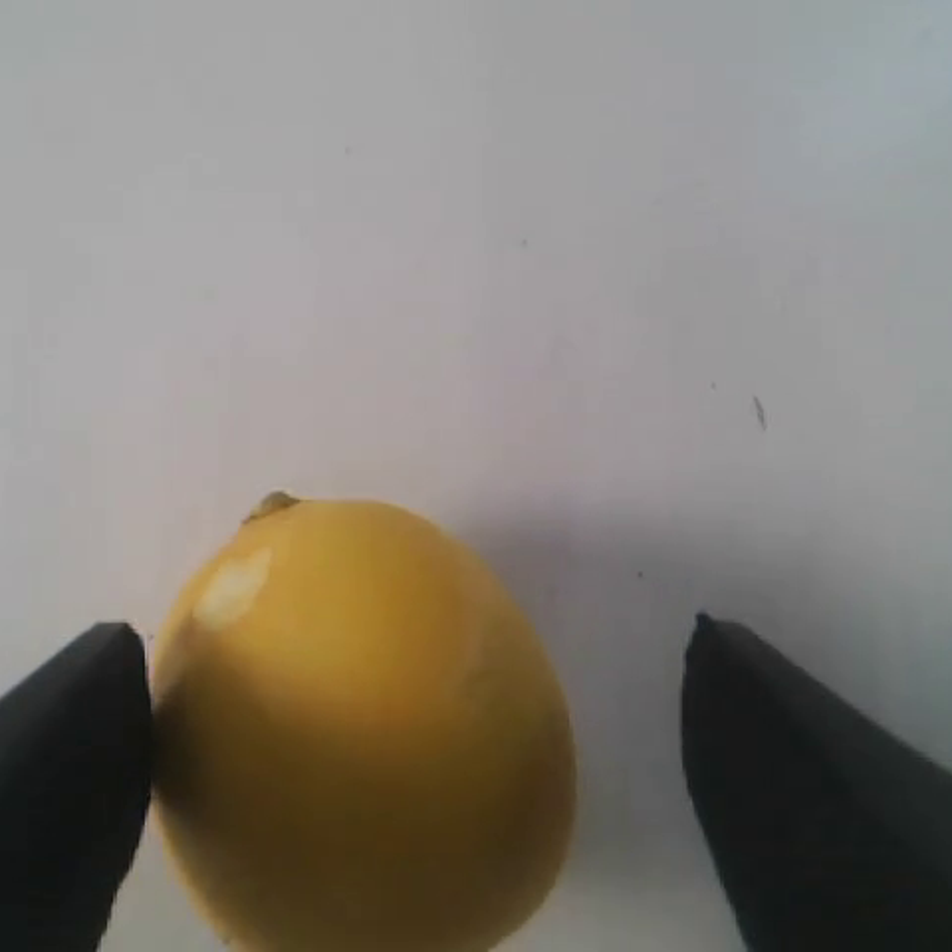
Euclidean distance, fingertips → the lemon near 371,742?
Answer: It measures 0.5 inches.
